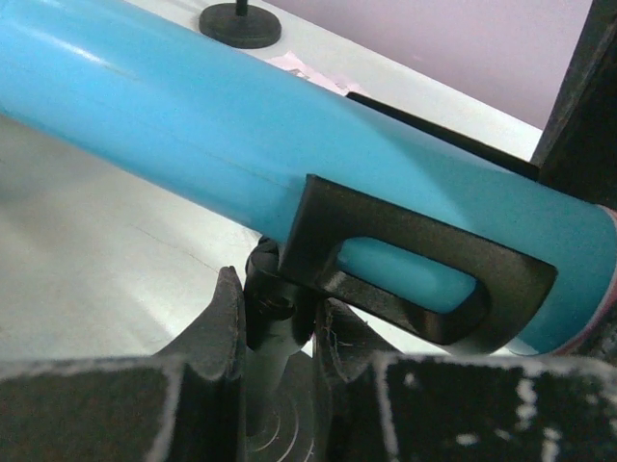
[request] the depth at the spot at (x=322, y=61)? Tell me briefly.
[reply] In camera coordinates, the spot at (x=322, y=61) has a depth of 54.9 cm.
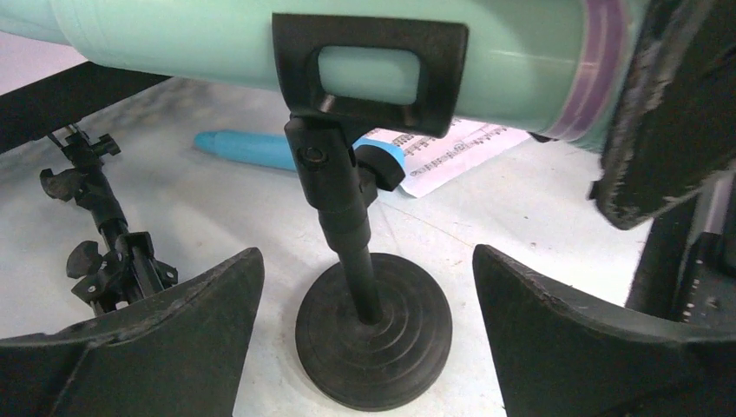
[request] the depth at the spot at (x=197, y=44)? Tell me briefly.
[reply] In camera coordinates, the spot at (x=197, y=44) has a depth of 9.5 cm.
